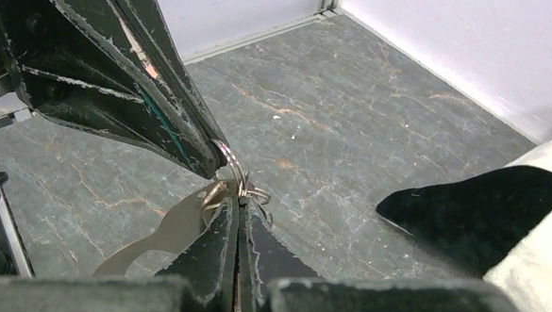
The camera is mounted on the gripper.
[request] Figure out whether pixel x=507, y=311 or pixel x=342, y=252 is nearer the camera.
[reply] pixel x=507, y=311
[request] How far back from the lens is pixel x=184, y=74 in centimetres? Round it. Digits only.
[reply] 14
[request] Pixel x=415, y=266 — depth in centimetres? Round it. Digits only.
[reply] 49
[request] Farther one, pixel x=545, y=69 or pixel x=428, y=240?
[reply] pixel x=545, y=69
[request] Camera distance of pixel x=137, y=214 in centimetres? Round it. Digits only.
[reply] 49
